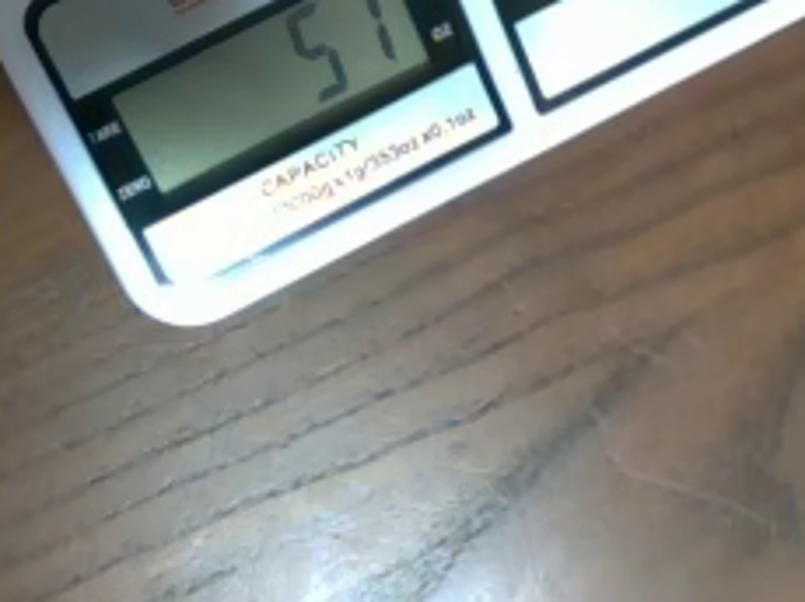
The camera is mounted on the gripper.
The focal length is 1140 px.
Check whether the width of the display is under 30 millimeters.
yes
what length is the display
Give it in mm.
50 millimeters
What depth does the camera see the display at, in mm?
190 millimeters
